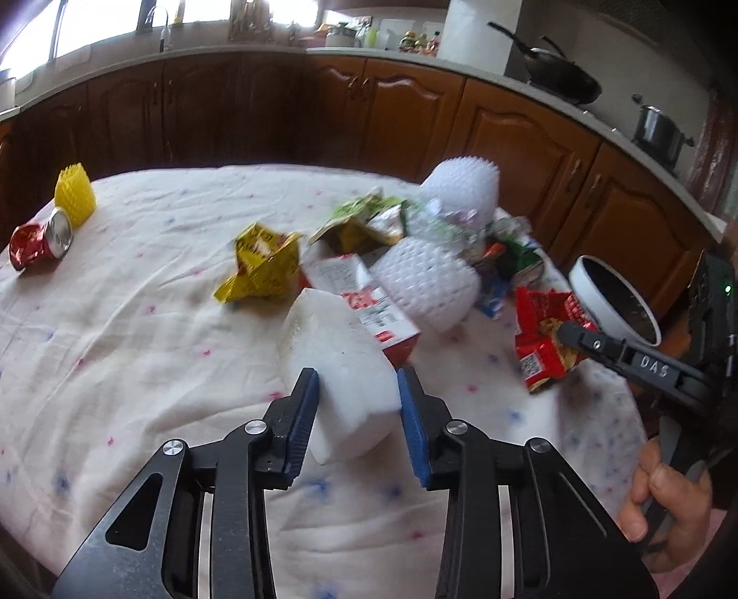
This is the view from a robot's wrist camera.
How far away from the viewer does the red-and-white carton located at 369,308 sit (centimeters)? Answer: ~17.7 cm
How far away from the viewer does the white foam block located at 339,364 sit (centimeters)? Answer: ~11.7 cm
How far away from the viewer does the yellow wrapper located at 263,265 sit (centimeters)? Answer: ~17.0 cm
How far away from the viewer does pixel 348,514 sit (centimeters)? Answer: ~11.1 cm
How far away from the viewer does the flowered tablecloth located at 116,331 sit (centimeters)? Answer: ~15.1 cm
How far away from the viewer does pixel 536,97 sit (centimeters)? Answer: ~50.6 cm
